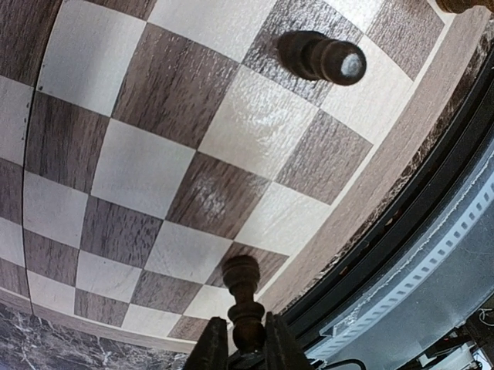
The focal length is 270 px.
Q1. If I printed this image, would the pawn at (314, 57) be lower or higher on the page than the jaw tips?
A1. higher

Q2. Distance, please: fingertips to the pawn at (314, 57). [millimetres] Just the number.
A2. 93

